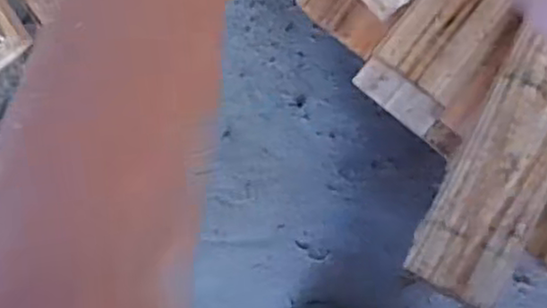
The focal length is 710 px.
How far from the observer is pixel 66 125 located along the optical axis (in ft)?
0.795

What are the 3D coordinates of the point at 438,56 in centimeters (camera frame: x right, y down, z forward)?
(12.6, -7.5, 53.6)

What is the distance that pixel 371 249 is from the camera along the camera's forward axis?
0.709 meters

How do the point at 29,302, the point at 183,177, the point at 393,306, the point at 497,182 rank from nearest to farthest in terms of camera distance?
1. the point at 29,302
2. the point at 183,177
3. the point at 497,182
4. the point at 393,306

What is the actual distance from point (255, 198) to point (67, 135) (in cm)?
50.0

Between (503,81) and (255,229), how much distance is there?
320 millimetres

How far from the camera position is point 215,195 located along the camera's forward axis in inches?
29.15

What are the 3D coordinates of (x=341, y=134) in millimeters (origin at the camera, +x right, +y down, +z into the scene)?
(70, -20, 726)

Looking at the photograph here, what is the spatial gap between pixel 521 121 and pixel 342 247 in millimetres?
268

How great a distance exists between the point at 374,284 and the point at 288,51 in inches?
10.07

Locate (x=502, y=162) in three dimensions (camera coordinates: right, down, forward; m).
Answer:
(0.166, 0.006, 0.503)

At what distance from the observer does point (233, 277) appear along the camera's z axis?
2.403 ft

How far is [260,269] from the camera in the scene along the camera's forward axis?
2.395ft

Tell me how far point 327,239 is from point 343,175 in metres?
0.068

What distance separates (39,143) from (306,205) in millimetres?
505

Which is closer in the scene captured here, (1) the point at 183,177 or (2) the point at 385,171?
(1) the point at 183,177

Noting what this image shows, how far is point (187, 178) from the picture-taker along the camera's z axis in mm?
270

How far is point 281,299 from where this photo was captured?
72.3 cm

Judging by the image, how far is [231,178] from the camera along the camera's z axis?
741 millimetres

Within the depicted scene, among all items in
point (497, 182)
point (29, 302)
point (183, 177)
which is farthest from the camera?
point (497, 182)

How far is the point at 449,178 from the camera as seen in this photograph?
0.512 meters

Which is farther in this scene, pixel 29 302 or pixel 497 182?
pixel 497 182

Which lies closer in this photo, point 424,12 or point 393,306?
point 424,12
